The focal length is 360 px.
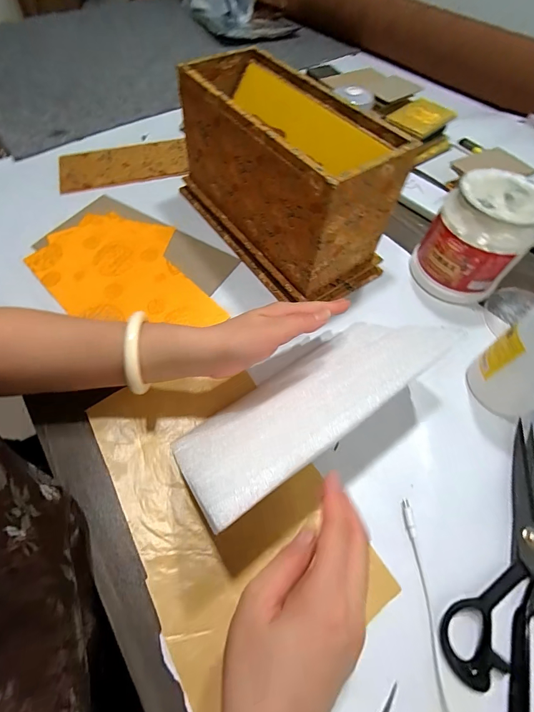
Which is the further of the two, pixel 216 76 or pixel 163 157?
pixel 163 157

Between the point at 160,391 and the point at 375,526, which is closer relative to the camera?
the point at 375,526

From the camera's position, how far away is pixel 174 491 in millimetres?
374

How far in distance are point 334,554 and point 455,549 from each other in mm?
180

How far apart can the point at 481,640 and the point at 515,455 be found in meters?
0.170

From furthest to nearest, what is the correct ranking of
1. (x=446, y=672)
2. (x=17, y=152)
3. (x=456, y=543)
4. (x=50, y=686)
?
(x=17, y=152), (x=456, y=543), (x=446, y=672), (x=50, y=686)

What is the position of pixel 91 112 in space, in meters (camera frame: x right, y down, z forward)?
(-0.364, -0.507, 0.651)

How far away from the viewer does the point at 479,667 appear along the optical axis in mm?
331

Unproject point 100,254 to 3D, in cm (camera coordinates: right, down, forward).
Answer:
(-24.3, -15.2, 49.2)

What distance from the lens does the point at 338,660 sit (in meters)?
0.227

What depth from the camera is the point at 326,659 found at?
0.732 ft

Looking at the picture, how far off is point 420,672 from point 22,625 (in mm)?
290

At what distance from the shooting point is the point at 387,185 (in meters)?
0.359

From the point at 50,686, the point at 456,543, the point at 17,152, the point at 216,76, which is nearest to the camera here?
the point at 50,686

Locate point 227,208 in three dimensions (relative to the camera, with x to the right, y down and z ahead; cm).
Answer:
(-5.9, -21.7, 48.8)

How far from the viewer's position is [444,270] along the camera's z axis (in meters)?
0.468

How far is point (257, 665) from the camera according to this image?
223 millimetres

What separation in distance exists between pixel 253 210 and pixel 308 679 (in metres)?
0.415

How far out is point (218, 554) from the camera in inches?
13.98

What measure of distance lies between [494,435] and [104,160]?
70.7cm

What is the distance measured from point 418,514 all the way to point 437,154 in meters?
0.634

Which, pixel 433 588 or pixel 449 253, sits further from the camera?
pixel 449 253

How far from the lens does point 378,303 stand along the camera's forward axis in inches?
19.65
